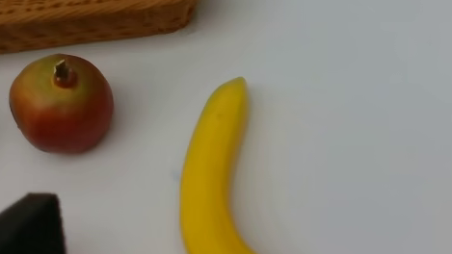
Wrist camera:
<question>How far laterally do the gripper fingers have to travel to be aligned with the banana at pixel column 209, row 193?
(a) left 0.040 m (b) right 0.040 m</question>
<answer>(a)</answer>
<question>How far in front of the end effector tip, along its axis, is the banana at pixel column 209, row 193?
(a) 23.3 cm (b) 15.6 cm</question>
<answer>(a)</answer>
